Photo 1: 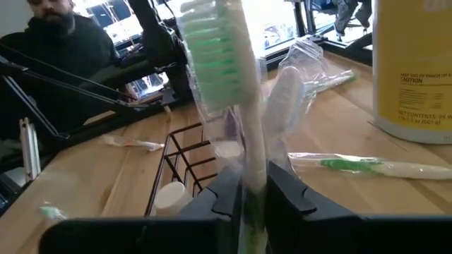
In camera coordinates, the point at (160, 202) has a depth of 15 cm.
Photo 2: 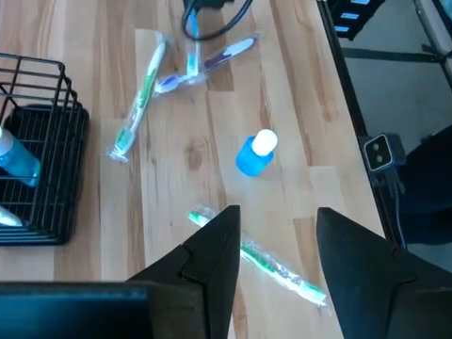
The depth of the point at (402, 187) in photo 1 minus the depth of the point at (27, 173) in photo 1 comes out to -29 cm.
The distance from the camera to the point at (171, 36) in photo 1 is 49 cm.
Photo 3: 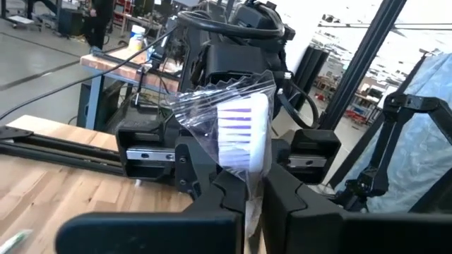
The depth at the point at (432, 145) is 178 cm.
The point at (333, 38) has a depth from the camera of 461 cm.
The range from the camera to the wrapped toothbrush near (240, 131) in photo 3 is 8 cm.
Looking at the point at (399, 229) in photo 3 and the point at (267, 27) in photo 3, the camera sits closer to the point at (399, 229) in photo 3.
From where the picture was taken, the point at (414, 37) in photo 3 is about 394 cm away.
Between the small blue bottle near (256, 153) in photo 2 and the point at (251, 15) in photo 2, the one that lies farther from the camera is the point at (251, 15) in photo 2.
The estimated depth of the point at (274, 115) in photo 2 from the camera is 44 cm.
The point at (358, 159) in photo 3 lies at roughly 259 cm from the camera.
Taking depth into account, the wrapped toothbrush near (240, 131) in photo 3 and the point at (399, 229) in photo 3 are 6 cm apart.
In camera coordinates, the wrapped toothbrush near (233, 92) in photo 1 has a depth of 8 cm.
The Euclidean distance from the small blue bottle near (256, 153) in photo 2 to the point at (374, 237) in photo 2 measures 26 cm.
